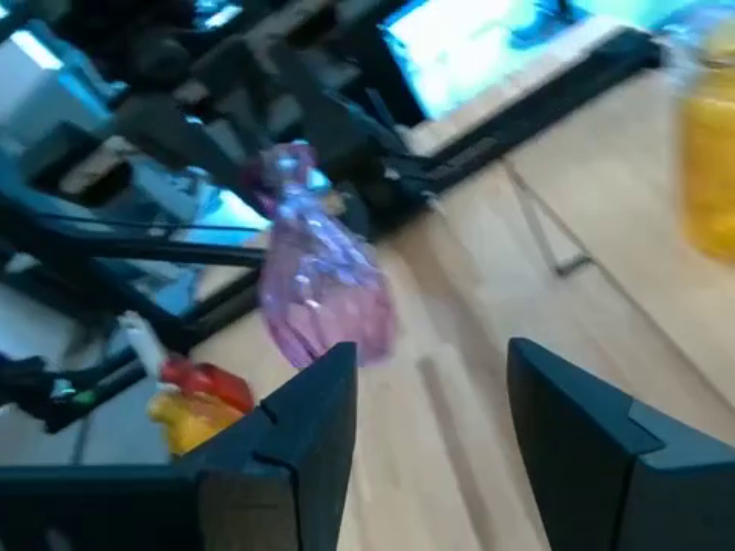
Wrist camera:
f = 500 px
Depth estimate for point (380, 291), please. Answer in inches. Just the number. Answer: 10
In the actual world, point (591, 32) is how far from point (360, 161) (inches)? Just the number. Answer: 16
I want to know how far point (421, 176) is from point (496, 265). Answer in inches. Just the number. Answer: 7
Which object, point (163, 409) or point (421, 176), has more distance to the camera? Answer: point (421, 176)
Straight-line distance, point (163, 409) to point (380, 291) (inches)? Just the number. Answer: 13
